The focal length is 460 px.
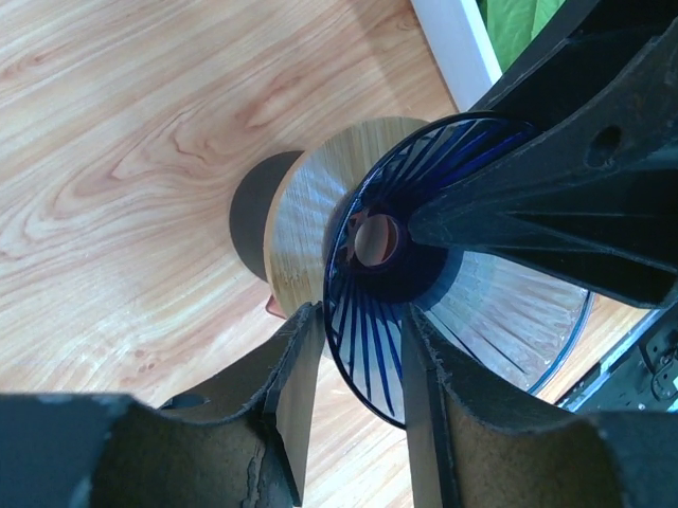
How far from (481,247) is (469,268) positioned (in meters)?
0.04

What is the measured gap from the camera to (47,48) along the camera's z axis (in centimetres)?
25.1

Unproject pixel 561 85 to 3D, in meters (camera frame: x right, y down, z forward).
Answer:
(0.061, -0.047, 0.123)

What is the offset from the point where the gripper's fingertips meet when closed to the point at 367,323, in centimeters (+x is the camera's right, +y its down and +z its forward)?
(0.4, 0.8, 2.5)

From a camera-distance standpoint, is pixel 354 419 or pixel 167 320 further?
pixel 354 419

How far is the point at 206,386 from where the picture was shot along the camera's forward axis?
0.08 meters

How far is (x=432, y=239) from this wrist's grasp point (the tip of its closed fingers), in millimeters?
35

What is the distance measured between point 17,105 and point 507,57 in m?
0.28

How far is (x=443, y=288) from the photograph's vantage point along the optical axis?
0.19 m

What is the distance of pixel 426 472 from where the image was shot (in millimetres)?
90

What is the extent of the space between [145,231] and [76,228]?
3.6 centimetres

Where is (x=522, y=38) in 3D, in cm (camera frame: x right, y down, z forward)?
(11.2, -13.1, 27.2)

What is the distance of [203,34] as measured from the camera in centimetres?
27.4

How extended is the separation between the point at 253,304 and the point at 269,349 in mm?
214

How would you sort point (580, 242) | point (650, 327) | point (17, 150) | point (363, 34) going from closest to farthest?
point (580, 242), point (17, 150), point (363, 34), point (650, 327)

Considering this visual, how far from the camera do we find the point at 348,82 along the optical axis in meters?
0.31

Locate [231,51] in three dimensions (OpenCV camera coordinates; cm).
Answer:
(-6.5, -12.3, 28.1)

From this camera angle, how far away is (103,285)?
28.0 centimetres

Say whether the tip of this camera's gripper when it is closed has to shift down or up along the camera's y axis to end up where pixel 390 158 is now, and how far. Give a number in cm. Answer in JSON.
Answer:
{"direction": "up", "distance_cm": 4.9}

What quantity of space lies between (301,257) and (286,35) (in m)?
0.18

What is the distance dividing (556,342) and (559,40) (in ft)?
0.32

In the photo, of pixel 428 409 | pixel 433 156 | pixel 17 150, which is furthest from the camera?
pixel 17 150

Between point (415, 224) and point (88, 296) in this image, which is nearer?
point (415, 224)

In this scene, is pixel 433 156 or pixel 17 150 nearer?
pixel 433 156

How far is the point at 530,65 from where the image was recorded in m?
0.12

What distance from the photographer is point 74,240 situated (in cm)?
27.1

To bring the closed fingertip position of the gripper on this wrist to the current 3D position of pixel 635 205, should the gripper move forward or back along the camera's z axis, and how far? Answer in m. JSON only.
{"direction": "back", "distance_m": 0.037}
